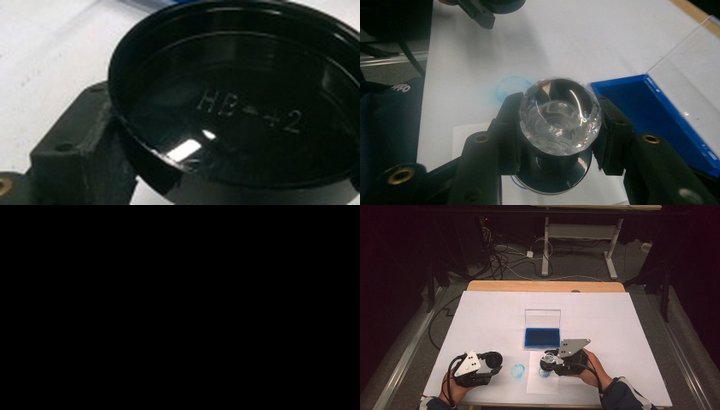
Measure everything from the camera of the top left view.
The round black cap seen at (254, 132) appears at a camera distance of 8.3 centimeters.
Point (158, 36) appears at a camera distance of 10.0 centimeters.
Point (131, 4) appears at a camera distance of 25.9 centimeters.
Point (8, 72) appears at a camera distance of 24.1 centimeters.
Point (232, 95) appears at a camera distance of 8.8 centimeters.
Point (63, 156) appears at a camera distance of 7.1 centimeters.
